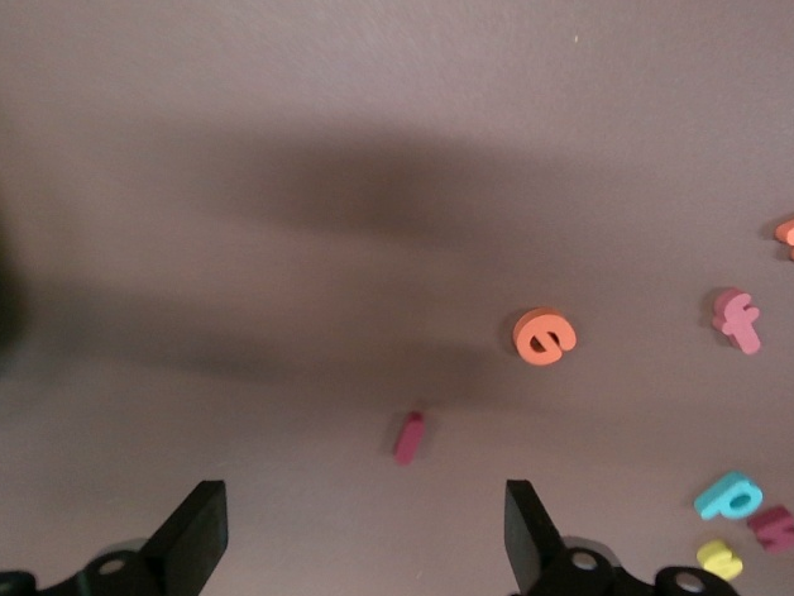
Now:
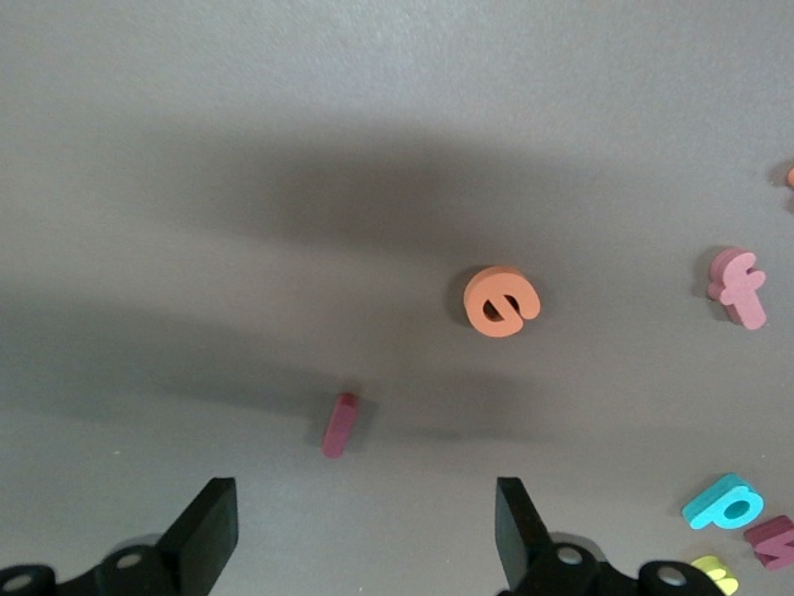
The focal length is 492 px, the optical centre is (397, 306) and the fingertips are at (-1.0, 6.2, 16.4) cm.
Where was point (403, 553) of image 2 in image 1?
[455, 545]
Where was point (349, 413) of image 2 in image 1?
[418, 428]
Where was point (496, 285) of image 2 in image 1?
[540, 324]
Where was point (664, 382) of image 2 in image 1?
[676, 396]
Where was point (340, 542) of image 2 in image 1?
[402, 536]
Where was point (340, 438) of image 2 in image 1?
[410, 449]
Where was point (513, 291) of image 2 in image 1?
[554, 329]
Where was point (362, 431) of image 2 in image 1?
[429, 443]
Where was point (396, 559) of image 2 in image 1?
[449, 550]
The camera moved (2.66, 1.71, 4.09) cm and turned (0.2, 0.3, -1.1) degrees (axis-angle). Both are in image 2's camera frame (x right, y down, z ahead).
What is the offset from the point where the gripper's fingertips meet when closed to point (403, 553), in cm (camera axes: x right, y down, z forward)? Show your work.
In image 1: (455, 545)
Lens distortion: small
Without the rotation = (455, 545) rotated by (-0.2, -0.3, 1.1) degrees = (448, 548)
Disparity in x = 448 - 403 = 45 px
Pixels from centre = 448 - 397 = 51 px
Depth = (focal length × move right - pixels from centre × move ahead) / disparity = (492 × 2.66 - 51 × 4.09) / 45 = (1308.72 - 208.59) / 45 = 1100.13 / 45 = 24.4 cm
Right of the camera ≈ 0.3 cm
Down from the camera ≈ 12.4 cm
Offset = (right, down, depth) - fingertips = (0.3, 12.4, 24.4) - (-1.0, 6.2, 16.4) = (1.3, 6.2, 8.0) cm
Between the fingers? no
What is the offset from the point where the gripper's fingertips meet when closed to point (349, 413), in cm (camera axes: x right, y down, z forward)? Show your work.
In image 1: (418, 428)
Lens distortion: small
Without the rotation = (418, 428) rotated by (-0.2, -0.3, 1.1) degrees = (413, 430)
Disparity in x = 413 - 349 = 64 px
Pixels from centre = 413 - 397 = 16 px
Depth = (focal length × move right - pixels from centre × move ahead) / disparity = (492 × 2.66 - 16 × 4.09) / 64 = (1308.72 - 65.44) / 64 = 1243.28 / 64 = 19.4 cm
Right of the camera = (x - centre x) × depth / focal length = (349 - 397) × 19.4 / 492 = -1.9 cm
Down from the camera = (y - centre y) × depth / focal length = (413 - 306) × 19.4 / 492 = 4.2 cm
Offset = (right, down, depth) - fingertips = (-1.9, 4.2, 19.4) - (-1.0, 6.2, 16.4) = (-0.9, -2.0, 3.0) cm
Between the fingers? no
